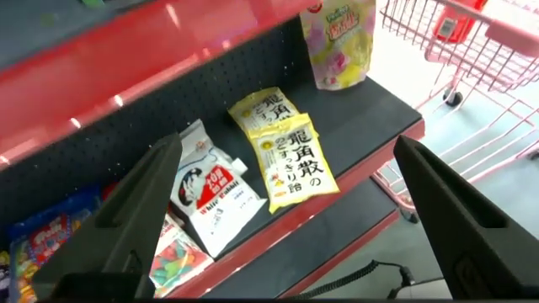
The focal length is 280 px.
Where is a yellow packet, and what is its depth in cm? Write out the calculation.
Location: (295, 168)
Edge pixels: (262, 171), (322, 151)
Apparent span = √((322 − 262)² + (171 − 151)²) = 63 px
Physical span ≈ 12.4 cm
Depth = focal length × physical span / apparent span = 280 × 12.4 / 63 = 55.1 cm
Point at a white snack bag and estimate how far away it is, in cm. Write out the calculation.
Location: (214, 197)
Edge pixels: (180, 209), (233, 166)
Apparent span = √((233 − 180)² + (209 − 166)²) = 68 px
Physical span ≈ 12.6 cm
Depth = focal length × physical span / apparent span = 280 × 12.6 / 68 = 51.9 cm
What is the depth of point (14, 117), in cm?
15.3
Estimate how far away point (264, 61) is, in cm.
63.1
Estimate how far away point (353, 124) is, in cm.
60.7
